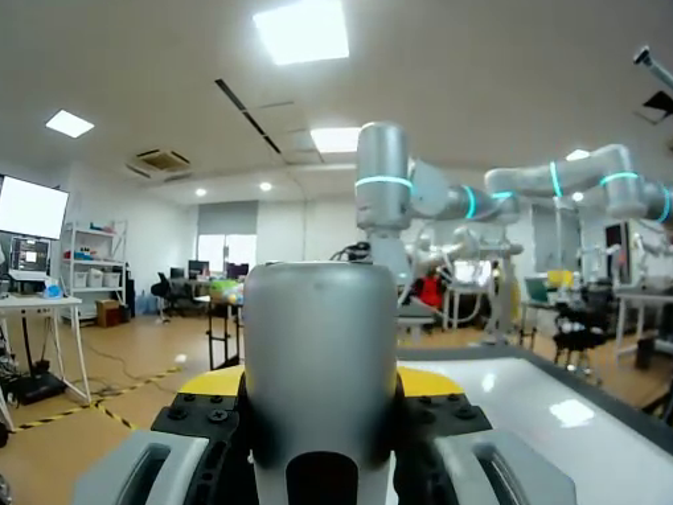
Operator: What's the camera depth reading for the point at 373,28 (metres)?
Robot: 1.5 meters.
Operator: What's the camera depth reading for the point at 136,192 (metres)?
Robot: 4.1 meters.
Operator: What's the camera depth reading for the point at 175,198 (metres)?
Robot: 4.9 meters.
Operator: What's the camera depth reading for the point at 146,353 (metres)?
Robot: 2.4 meters.
Operator: What's the camera depth reading for the point at 99,217 (metres)?
Robot: 3.4 meters.
